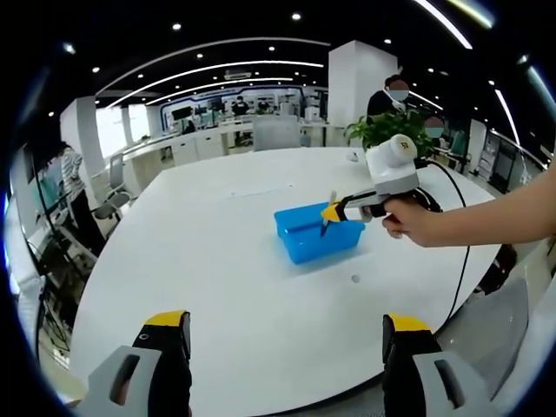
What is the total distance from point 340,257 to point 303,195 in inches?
10.80

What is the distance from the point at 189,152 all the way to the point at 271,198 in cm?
213.5

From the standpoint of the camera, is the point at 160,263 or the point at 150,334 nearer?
the point at 150,334

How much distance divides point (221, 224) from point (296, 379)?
0.393 m

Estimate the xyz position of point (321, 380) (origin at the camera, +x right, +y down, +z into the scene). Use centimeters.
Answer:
(4.5, 20.8, 17.5)

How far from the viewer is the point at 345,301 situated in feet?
0.911

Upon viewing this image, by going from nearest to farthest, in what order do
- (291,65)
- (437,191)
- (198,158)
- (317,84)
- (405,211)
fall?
(405,211)
(437,191)
(198,158)
(291,65)
(317,84)

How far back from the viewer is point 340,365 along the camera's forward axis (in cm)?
19.2

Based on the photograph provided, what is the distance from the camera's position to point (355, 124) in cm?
68.4

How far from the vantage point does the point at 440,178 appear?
801 millimetres

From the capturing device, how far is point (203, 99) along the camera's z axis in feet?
12.535

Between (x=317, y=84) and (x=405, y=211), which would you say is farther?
(x=317, y=84)

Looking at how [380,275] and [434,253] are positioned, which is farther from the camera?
[434,253]

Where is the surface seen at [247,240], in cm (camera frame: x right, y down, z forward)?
(-9.1, 3.7, 40.8)

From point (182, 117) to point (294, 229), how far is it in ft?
14.478

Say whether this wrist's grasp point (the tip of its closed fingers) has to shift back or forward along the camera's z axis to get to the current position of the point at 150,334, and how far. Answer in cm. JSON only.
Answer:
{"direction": "back", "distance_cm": 5.3}

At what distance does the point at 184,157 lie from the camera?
2.080 meters

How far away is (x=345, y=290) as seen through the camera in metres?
0.296

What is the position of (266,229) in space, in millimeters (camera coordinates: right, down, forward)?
(-50, 14, 438)

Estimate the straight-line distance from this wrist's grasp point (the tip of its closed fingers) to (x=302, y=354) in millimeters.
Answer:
158

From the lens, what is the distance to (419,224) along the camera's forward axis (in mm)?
202

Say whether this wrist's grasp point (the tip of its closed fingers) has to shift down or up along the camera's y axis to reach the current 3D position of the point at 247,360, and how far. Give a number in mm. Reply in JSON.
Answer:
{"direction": "down", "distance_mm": 132}

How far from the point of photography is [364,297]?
11.07 inches

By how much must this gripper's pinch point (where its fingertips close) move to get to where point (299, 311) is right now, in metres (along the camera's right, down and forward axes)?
(0.016, 0.080, 0.153)

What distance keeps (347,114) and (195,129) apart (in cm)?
350.6

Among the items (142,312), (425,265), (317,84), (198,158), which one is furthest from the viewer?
(317,84)

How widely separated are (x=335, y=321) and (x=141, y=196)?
0.901 m
